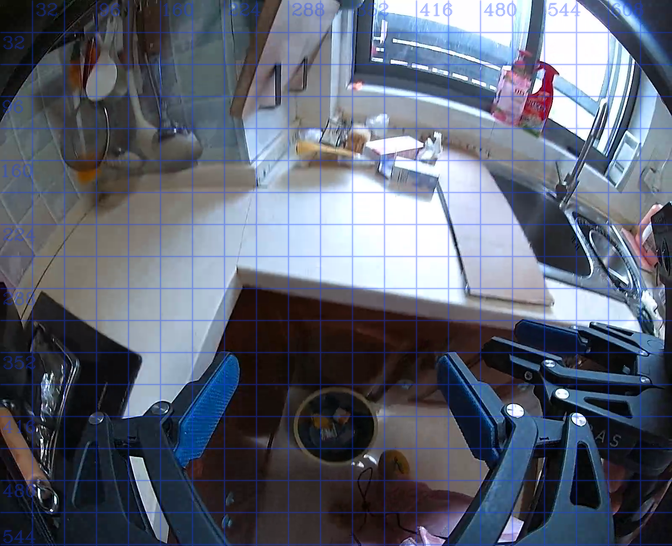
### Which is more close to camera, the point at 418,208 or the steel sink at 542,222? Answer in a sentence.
Between the point at 418,208 and the steel sink at 542,222, the one closer to the camera is the point at 418,208.

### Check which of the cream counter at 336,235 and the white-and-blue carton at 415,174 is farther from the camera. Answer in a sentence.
Ranking the cream counter at 336,235 and the white-and-blue carton at 415,174 by depth, the farther comes out as the white-and-blue carton.

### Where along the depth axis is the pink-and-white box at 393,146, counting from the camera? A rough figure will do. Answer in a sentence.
The pink-and-white box at 393,146 has a depth from the camera of 46 cm.

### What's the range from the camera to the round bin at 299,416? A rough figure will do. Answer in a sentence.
The round bin at 299,416 is at a depth of 66 cm.

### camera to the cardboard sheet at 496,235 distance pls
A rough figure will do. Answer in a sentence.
The depth of the cardboard sheet at 496,235 is 36 cm.

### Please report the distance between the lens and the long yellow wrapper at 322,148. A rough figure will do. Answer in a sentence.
Along the camera's viewing axis, the long yellow wrapper at 322,148 is 41 cm out.

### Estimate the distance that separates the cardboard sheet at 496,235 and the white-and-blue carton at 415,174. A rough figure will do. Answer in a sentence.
The real-world distance between the cardboard sheet at 496,235 and the white-and-blue carton at 415,174 is approximately 18 cm.

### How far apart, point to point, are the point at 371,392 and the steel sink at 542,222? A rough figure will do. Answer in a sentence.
The straight-line distance between the point at 371,392 and the steel sink at 542,222 is 74 cm.

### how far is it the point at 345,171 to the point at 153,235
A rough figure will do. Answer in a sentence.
The direct distance between the point at 345,171 and the point at 153,235 works out to 36 cm.

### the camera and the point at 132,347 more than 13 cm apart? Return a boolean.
true

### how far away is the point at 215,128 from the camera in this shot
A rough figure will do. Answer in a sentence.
The point at 215,128 lies at roughly 34 cm from the camera.

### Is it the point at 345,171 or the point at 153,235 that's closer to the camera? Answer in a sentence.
Of the point at 345,171 and the point at 153,235, nearest the camera position is the point at 153,235.

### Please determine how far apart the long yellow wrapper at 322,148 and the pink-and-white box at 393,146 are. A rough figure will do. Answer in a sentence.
The pink-and-white box at 393,146 lies at a distance from the long yellow wrapper at 322,148 of about 15 cm.

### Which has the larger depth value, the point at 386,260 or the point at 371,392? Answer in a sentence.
Measured from the camera, the farther of the point at 386,260 and the point at 371,392 is the point at 371,392.

